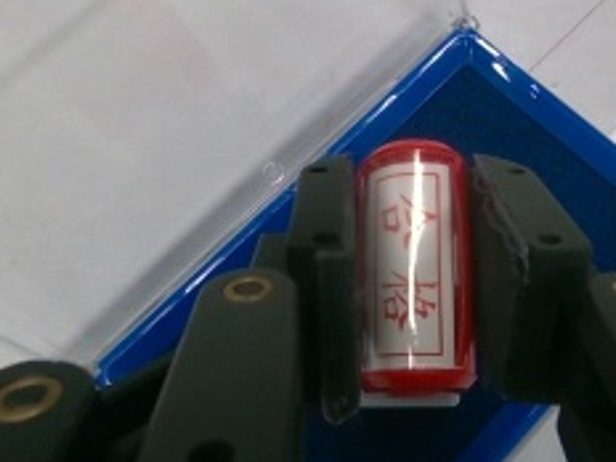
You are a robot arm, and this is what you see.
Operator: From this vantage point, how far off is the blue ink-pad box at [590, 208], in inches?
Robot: Approximately 5.4 in.
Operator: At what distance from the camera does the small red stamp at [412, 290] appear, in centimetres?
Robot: Maybe 10.1 cm.
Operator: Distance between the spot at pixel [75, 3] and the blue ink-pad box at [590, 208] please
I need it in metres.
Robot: Close to 0.165 m.
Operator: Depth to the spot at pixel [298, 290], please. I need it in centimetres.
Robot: It's about 8.7 cm away.
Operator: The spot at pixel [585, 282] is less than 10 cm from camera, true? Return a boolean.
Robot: True
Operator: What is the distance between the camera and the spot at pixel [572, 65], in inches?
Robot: 6.5 in or so.
